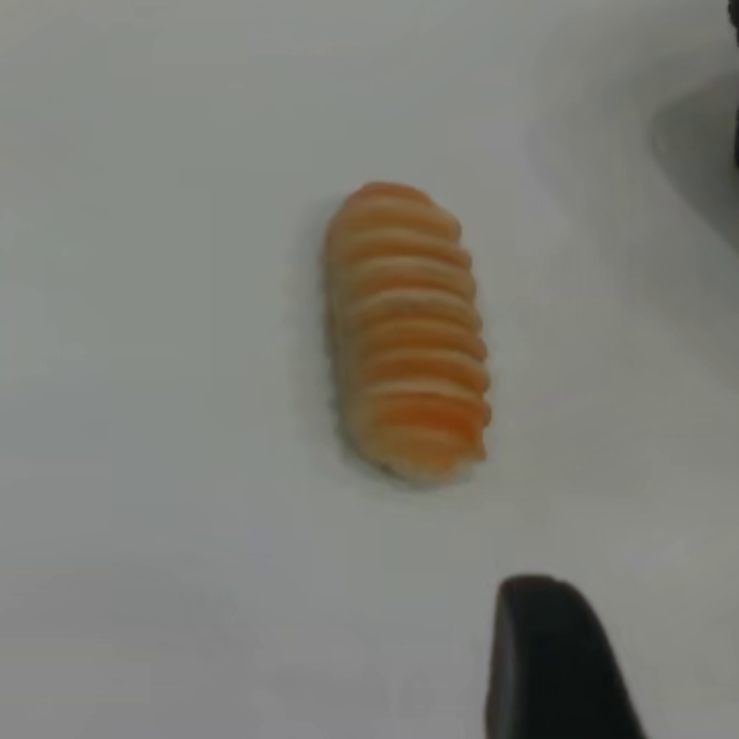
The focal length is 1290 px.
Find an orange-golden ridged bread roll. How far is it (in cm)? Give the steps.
Position in the image: (411, 377)
Opposite edges: (334, 340), (479, 322)
Size in pixels = √((479 - 334)² + (340 - 322)²) = 146 px
Actual size ≈ 6.2 cm
Depth = focal length × actual size / size in pixels = 1290 × 6.2 / 146 = 54.8 cm
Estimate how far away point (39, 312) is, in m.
0.570
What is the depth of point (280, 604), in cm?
50.2
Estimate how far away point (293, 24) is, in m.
0.700
